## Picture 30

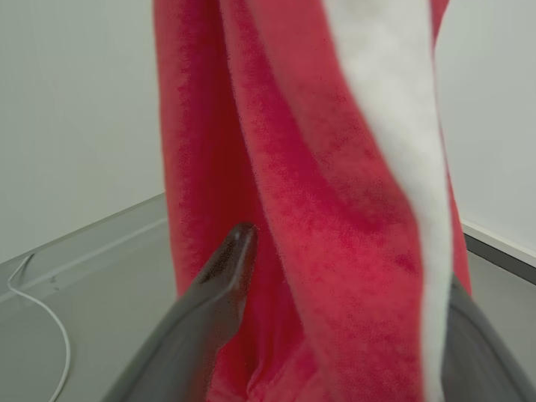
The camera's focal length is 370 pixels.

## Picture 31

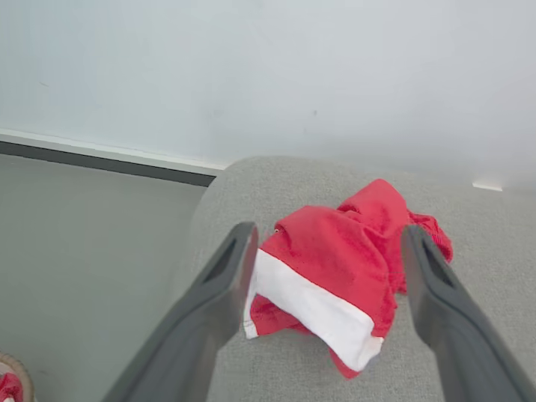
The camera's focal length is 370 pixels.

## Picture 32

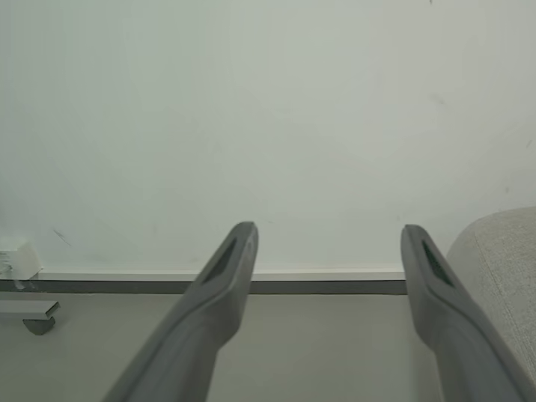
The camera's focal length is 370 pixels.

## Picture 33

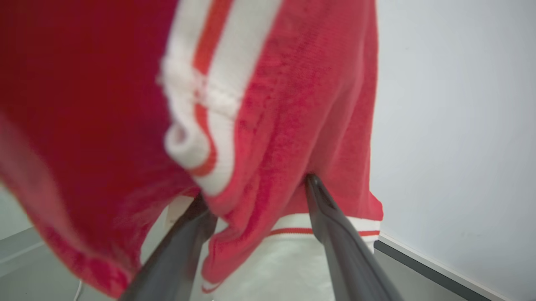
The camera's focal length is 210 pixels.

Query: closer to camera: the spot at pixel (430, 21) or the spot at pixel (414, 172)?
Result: I'd say the spot at pixel (430, 21).
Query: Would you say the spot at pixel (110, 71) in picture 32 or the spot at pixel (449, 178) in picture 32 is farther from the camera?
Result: Looks like the spot at pixel (110, 71) in picture 32.
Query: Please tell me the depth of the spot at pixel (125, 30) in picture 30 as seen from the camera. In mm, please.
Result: The camera is 663 millimetres from the spot at pixel (125, 30) in picture 30.
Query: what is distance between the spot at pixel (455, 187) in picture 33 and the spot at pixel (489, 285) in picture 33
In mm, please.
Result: They're about 304 millimetres apart.
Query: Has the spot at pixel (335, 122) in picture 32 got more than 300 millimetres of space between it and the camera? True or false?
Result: true
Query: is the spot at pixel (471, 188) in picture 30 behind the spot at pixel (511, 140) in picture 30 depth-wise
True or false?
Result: true
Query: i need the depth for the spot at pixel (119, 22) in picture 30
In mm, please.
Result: The spot at pixel (119, 22) in picture 30 sits about 654 millimetres away.
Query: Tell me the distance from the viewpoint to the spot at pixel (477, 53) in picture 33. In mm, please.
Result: 399 millimetres, roughly.
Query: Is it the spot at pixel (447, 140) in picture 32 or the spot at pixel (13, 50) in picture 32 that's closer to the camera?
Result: The spot at pixel (447, 140) in picture 32.
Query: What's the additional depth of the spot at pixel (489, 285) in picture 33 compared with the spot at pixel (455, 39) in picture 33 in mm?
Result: Approximately 107 millimetres.
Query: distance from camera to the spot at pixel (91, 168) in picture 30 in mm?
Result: Roughly 713 millimetres.
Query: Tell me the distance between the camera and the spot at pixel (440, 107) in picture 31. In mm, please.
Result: About 591 millimetres from the camera.
